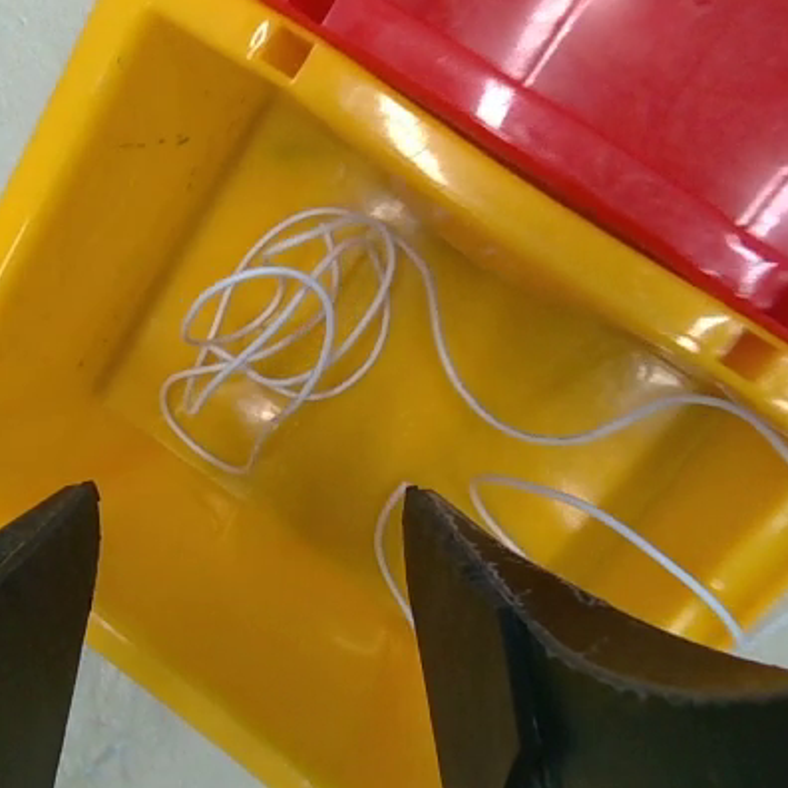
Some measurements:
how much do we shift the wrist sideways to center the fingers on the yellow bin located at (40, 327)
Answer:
left by 1.8 in
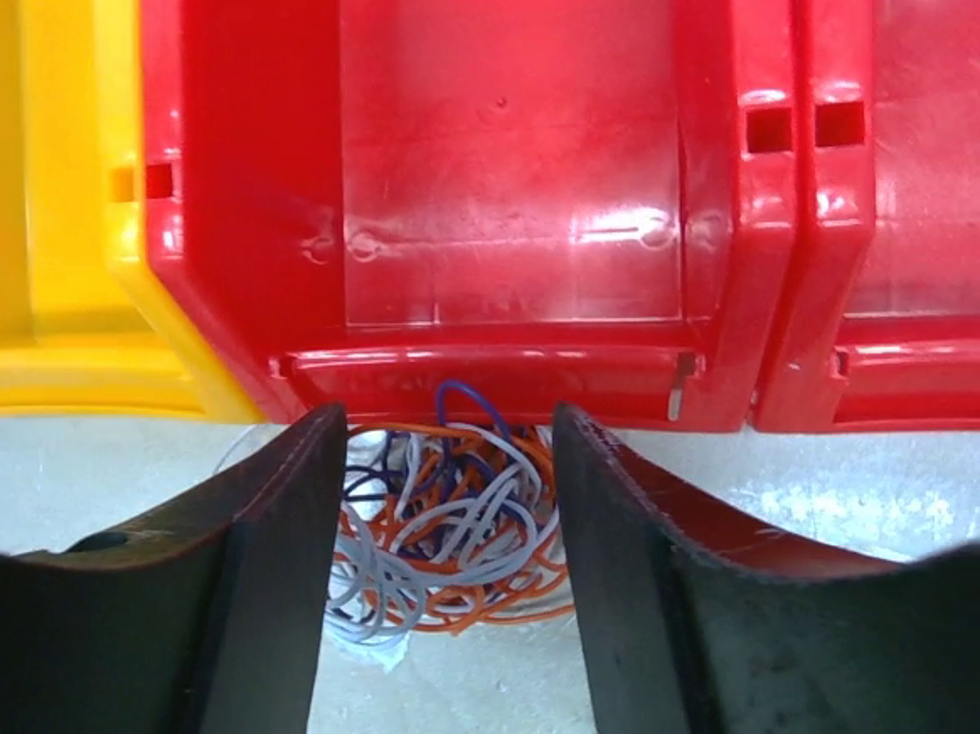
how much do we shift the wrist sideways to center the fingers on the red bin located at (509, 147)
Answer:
right by 0.7 in
